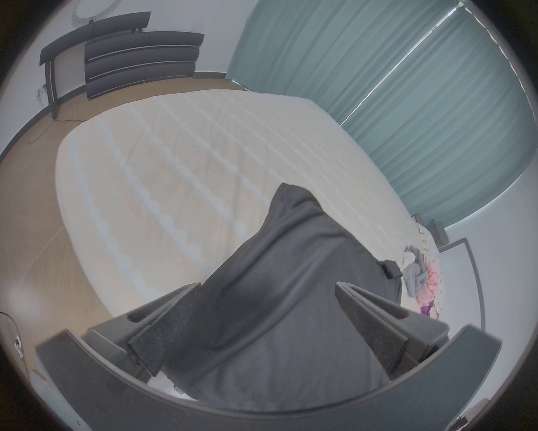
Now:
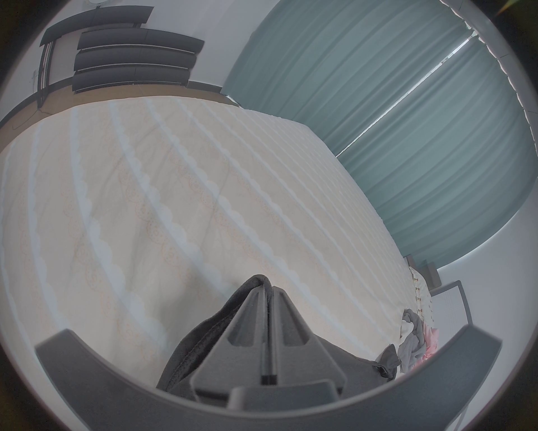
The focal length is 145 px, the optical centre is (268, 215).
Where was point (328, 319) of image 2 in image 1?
[335, 209]
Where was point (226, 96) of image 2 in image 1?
[231, 80]
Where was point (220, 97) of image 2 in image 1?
[227, 82]
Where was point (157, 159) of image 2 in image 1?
[232, 126]
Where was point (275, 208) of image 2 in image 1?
[296, 152]
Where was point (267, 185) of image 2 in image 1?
[289, 140]
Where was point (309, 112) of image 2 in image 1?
[312, 86]
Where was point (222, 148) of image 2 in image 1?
[260, 121]
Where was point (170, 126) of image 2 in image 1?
[228, 109]
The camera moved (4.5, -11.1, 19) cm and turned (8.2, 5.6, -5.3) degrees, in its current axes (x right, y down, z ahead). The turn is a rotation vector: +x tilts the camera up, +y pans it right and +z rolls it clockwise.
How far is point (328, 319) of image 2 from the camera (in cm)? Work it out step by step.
Match in image 1: (335, 209)
Lens distortion: too large to triangulate
Depth ~ 19.0 cm
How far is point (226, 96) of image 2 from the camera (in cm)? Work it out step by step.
Match in image 1: (231, 80)
Lens distortion: too large to triangulate
Depth ~ 148.7 cm
